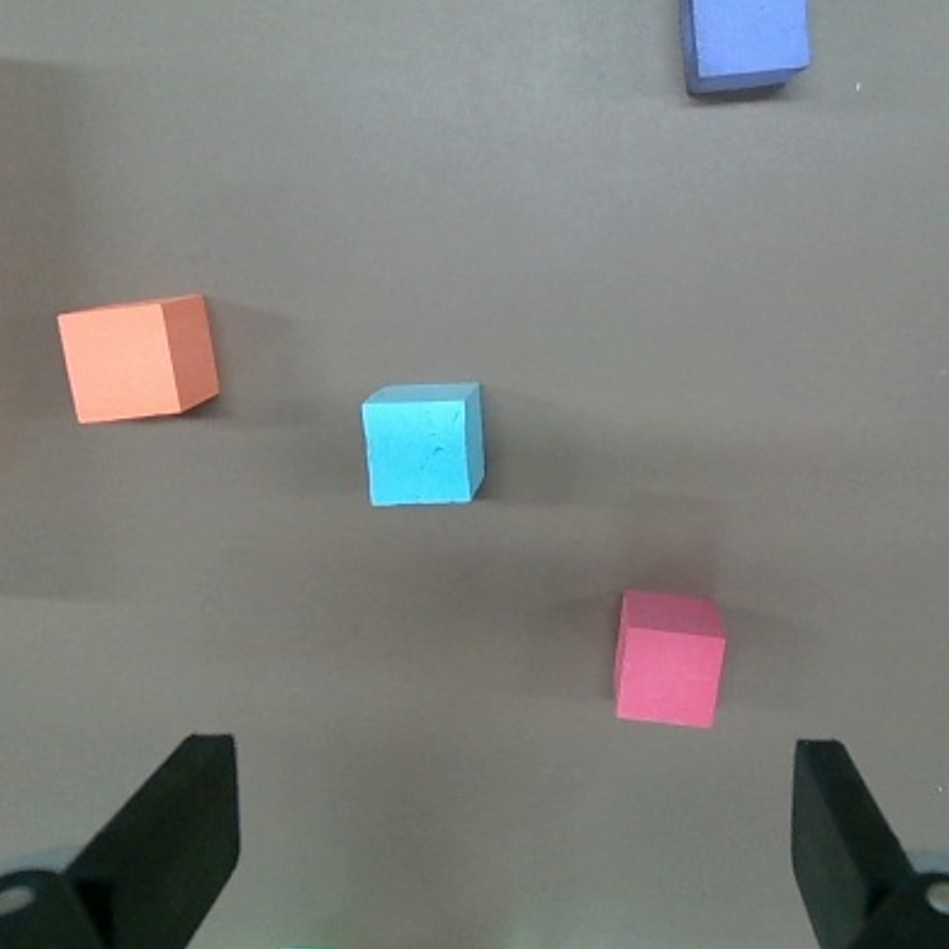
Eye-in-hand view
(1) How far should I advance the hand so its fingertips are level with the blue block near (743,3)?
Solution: 34.3 centimetres
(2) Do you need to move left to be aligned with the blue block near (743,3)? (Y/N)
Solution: N
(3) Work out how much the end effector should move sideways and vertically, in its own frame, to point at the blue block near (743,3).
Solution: 9.4 centimetres to the right, then 24.0 centimetres up
